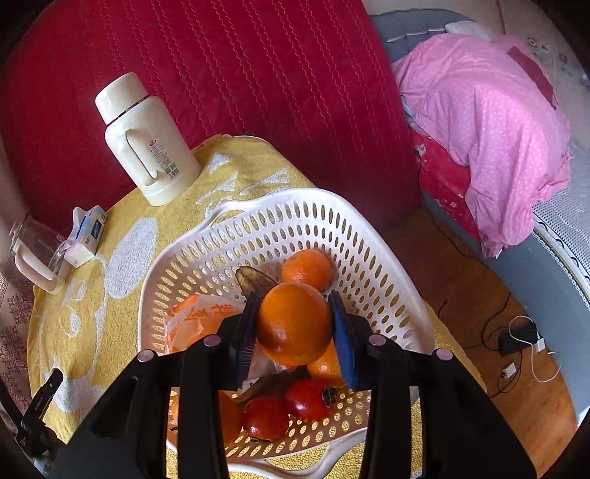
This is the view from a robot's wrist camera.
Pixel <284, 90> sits 67 cm from the camera.
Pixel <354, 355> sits 7 cm from the camera.
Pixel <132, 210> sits 39 cm from the camera.
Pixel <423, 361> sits 7 cm from the camera.
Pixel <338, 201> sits 15 cm from the camera.
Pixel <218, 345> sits 8 cm from the camera.
